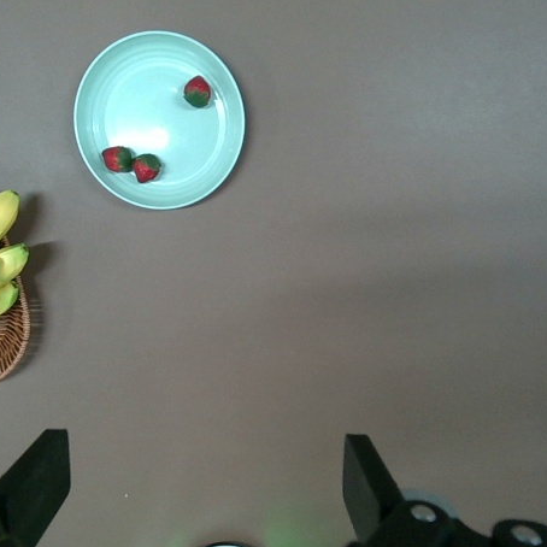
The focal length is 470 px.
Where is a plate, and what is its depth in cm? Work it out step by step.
Location: (131, 106)
Edges: (149, 32), (169, 207)
Size in pixels = √((169 − 149)² + (207 − 32)²) = 176 px
Physical size ≈ 19.7 cm
Distance from the camera = focal length × physical size ÷ size in pixels = 470 × 19.7 ÷ 176 = 52.6 cm
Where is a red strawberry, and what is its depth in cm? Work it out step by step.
Location: (196, 90)
Edges: (187, 81), (208, 102)
Size in pixels = √((208 − 187)² + (102 − 81)²) = 30 px
Physical size ≈ 3.2 cm
Distance from the camera = focal length × physical size ÷ size in pixels = 470 × 3.2 ÷ 30 = 50.1 cm
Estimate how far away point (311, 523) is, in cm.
69.5
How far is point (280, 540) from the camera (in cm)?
70.1
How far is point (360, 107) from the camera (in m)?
0.564
